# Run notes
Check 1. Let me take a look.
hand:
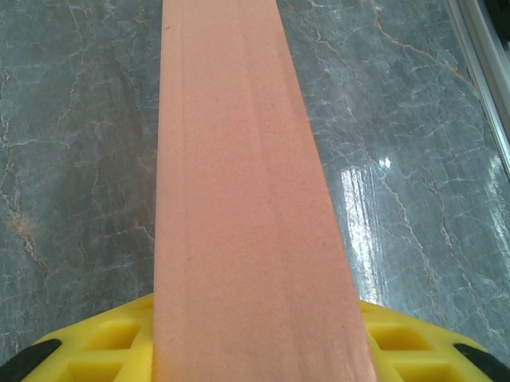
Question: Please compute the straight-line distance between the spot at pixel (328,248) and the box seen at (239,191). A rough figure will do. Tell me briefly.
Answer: Estimated: 2 centimetres.

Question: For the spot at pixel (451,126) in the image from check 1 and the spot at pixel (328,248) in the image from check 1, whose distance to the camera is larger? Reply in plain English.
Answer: The spot at pixel (451,126) in the image from check 1, I'd say.

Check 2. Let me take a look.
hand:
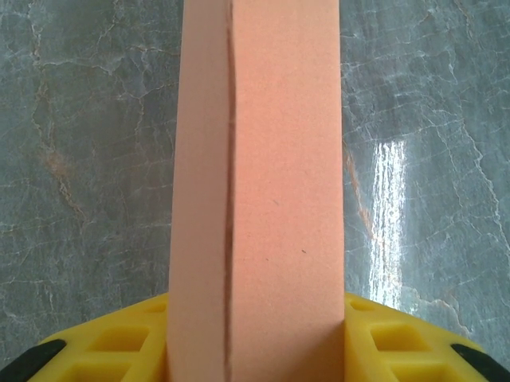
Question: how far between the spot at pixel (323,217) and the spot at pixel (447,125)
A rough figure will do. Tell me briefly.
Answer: Roughly 18 centimetres in a straight line.

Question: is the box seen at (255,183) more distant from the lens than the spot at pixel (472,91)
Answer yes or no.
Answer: no

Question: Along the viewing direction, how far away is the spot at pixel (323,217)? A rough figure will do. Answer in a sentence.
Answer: The camera is 7 centimetres from the spot at pixel (323,217).

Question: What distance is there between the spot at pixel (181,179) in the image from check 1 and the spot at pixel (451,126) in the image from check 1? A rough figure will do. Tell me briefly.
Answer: Around 27 centimetres.

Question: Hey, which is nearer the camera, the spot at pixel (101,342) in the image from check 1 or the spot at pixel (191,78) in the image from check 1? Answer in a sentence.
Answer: That's the spot at pixel (101,342) in the image from check 1.

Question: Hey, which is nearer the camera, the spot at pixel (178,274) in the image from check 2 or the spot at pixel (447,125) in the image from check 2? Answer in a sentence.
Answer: That's the spot at pixel (178,274) in the image from check 2.

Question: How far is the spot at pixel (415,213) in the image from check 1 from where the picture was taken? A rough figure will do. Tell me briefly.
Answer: 23 centimetres, roughly.

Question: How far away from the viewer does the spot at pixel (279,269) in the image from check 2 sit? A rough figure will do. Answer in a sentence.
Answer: It's roughly 6 centimetres from the lens.

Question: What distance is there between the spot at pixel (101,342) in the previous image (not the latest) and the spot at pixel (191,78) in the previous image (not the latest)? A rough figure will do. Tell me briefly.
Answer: About 7 centimetres, straight-line.

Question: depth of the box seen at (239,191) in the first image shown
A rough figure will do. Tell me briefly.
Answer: Roughly 7 centimetres from the viewpoint.

